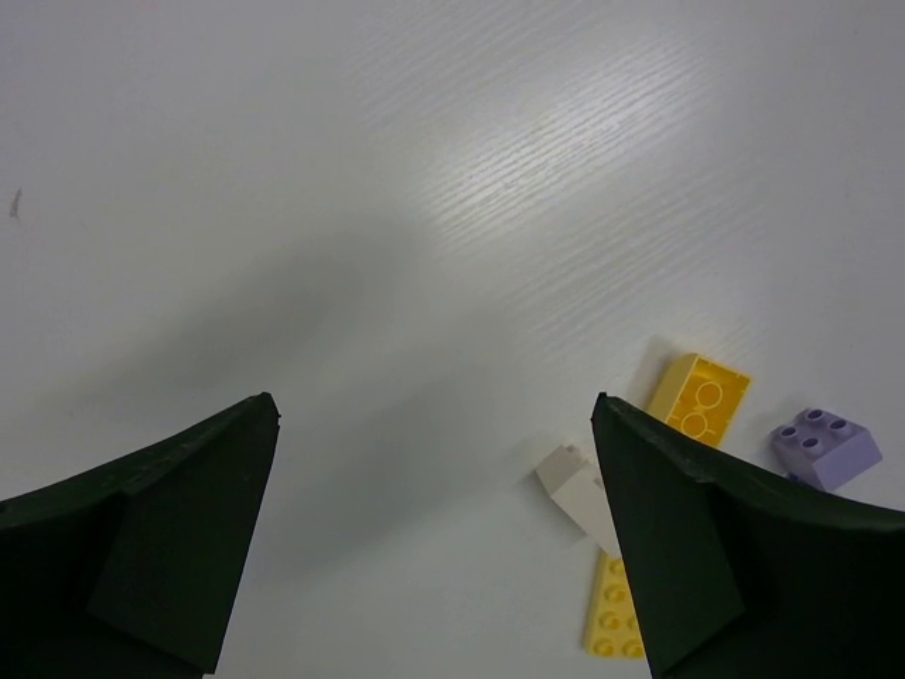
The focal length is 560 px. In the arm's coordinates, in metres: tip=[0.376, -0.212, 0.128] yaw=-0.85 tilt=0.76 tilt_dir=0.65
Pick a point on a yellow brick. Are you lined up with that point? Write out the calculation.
Yellow brick: at (611, 633)
Spot straight below the gripper: (427, 351)
Offset right in the image ≈ 0.095 m
Offset up in the image ≈ -0.153 m
Image right, in the arm's axes = (cos(yaw), sin(yaw)) = (cos(-0.85), sin(-0.85)) = (0.660, -0.751)
Image up, in the arm's axes = (-sin(yaw), cos(yaw)) = (0.751, 0.660)
Move = offset right · image right + offset up · image up = 0.095 · (0.660, -0.751) + (-0.153) · (0.751, 0.660) = (-0.052, -0.172) m
Goal = tip + move = (0.376, -0.212) + (-0.052, -0.172) = (0.324, -0.384) m
Distance to move = √((-0.052)² + (-0.172)²) = 0.180 m
Lined up (within 0.02 m)? 0.180 ≥ 0.02, so no
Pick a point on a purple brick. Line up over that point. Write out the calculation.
Purple brick: at (825, 449)
Spot straight below the gripper: (427, 351)
Offset right in the image ≈ 0.189 m
Offset up in the image ≈ -0.047 m
Image right, in the arm's axes = (cos(yaw), sin(yaw)) = (cos(-0.85), sin(-0.85)) = (0.660, -0.751)
Image up, in the arm's axes = (-sin(yaw), cos(yaw)) = (0.751, 0.660)
Move = offset right · image right + offset up · image up = 0.189 · (0.660, -0.751) + (-0.047) · (0.751, 0.660) = (0.089, -0.173) m
Goal = tip + move = (0.376, -0.212) + (0.089, -0.173) = (0.465, -0.385) m
Distance to move = √(0.089² + (-0.173)²) = 0.195 m
Lined up before moving (within 0.02 m)? 0.195 ≥ 0.02, so no
